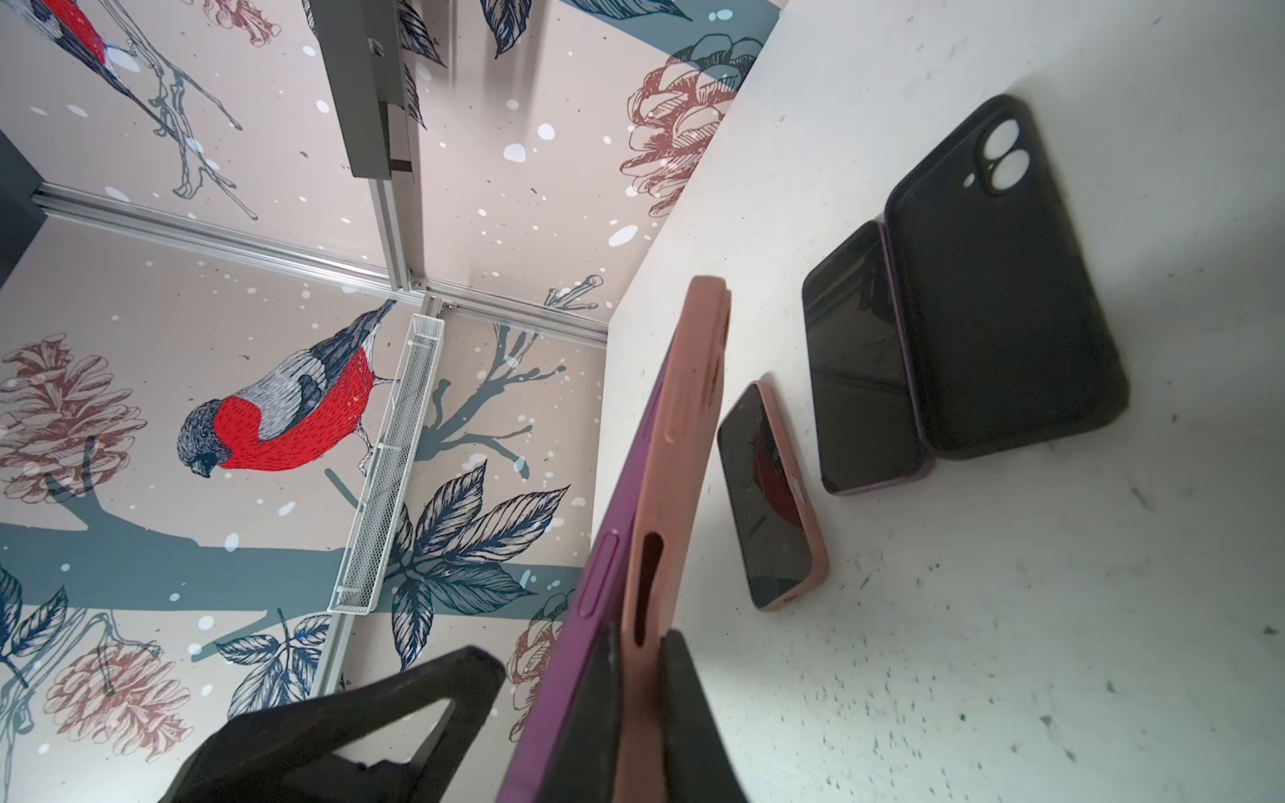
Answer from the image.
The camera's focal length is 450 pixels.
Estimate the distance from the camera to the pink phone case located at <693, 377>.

12.1 centimeters

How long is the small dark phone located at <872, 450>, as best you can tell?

14.7 centimeters

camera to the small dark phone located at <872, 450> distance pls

24.7 centimeters

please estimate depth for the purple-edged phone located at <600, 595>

9.6 centimeters

